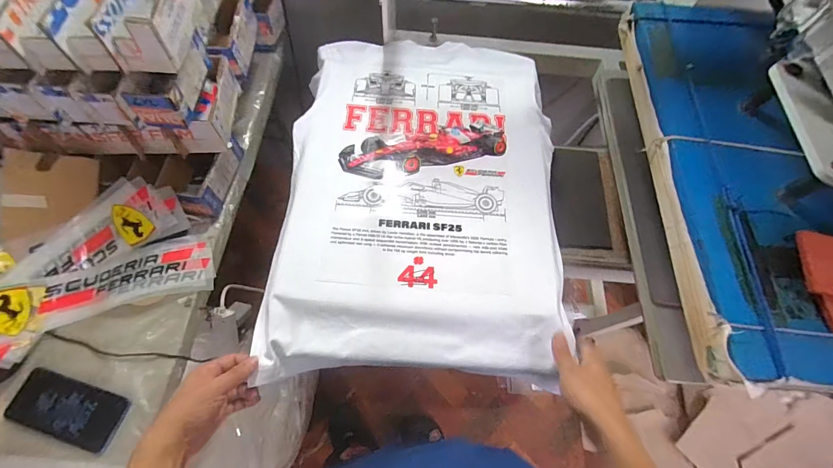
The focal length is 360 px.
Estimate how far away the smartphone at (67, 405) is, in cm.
56.1
